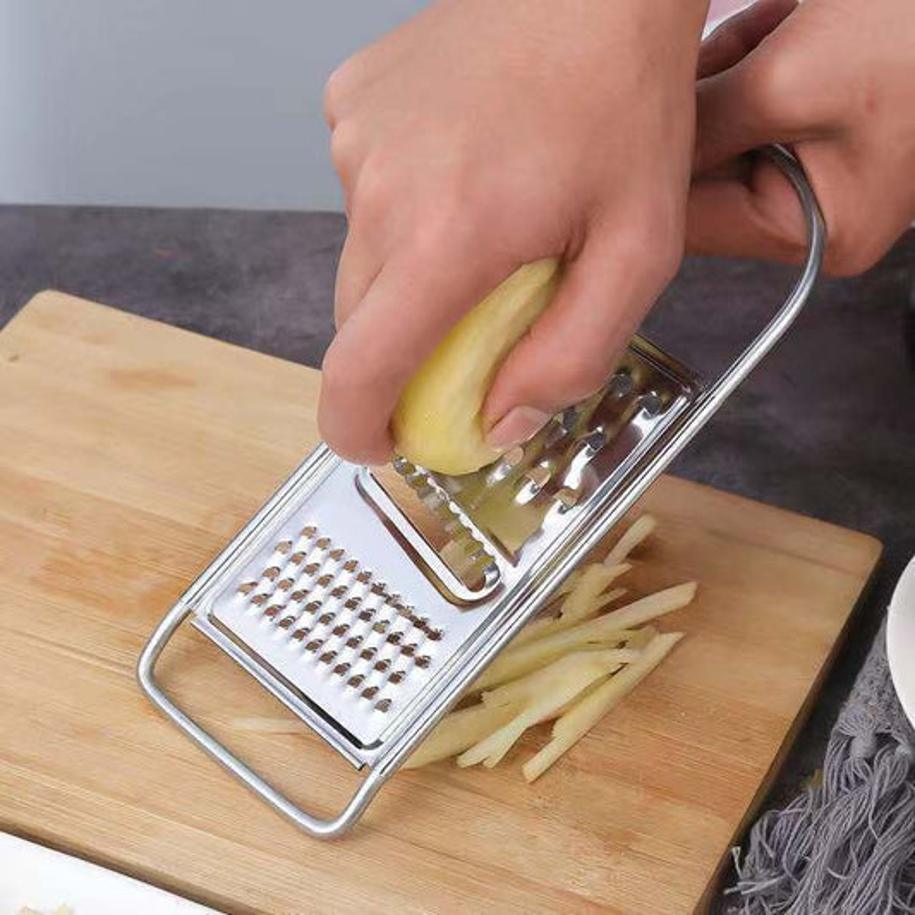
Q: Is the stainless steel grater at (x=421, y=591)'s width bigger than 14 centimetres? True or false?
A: False.
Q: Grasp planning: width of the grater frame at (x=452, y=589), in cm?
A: 8.5 centimetres.
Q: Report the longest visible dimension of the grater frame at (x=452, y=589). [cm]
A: 25.2 centimetres.
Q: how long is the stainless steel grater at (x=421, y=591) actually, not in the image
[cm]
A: 26.0 centimetres.
